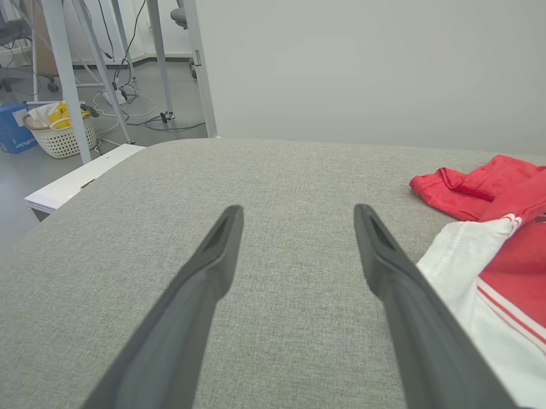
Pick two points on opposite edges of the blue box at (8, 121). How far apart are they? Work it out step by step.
Actual size ≈ 21.6 cm
Endpoints: (2, 105), (19, 152)
Size in the image = √((19 − 2)² + (152 − 105)²) = 50 px
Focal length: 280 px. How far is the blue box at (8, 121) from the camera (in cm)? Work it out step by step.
Distance = focal length × actual size ÷ size in the image = 280 × 21.6 ÷ 50 = 121.0 cm
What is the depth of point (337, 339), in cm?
18.5
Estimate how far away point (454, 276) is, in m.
0.188
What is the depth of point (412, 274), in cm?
7.2
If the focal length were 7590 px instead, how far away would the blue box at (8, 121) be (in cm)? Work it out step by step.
Distance = focal length × actual size ÷ size in the image = 7590 × 21.6 ÷ 50 = 3278.9 cm
